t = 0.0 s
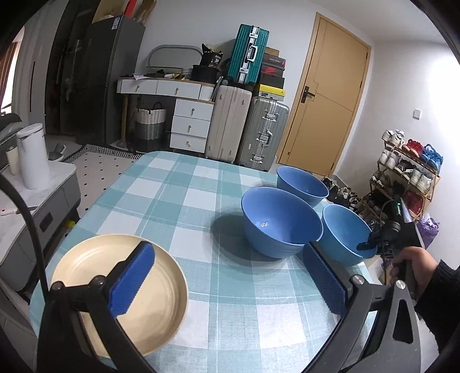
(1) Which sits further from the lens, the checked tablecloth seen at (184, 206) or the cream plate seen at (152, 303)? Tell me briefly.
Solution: The checked tablecloth is deeper.
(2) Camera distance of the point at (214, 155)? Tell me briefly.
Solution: Maybe 160.7 centimetres.
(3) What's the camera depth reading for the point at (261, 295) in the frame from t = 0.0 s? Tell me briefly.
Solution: Approximately 24.6 centimetres.
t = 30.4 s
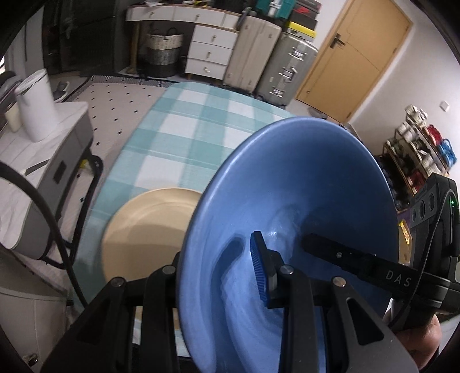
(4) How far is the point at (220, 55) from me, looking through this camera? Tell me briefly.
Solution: Depth: 111.5 centimetres.
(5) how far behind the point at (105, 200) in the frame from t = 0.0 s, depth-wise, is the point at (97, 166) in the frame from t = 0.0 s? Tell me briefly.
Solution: 84.4 centimetres behind.
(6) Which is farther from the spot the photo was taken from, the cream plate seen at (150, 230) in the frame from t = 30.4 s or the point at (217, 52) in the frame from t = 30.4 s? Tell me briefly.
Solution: I'd go with the point at (217, 52) in the frame from t = 30.4 s.
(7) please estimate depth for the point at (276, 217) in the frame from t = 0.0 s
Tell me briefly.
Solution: That's 37.7 centimetres.
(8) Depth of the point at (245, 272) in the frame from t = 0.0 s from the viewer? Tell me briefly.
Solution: Close to 28.0 centimetres.
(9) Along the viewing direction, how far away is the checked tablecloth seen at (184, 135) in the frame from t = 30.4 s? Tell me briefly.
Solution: Roughly 35.8 centimetres from the viewpoint.
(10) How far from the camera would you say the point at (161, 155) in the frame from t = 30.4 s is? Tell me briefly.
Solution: Roughly 31.4 centimetres.
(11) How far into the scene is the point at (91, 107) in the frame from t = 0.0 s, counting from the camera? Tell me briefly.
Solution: 123.8 centimetres.
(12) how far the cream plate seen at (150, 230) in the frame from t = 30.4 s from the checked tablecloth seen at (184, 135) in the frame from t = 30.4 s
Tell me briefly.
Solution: Best guess: 21.8 centimetres.
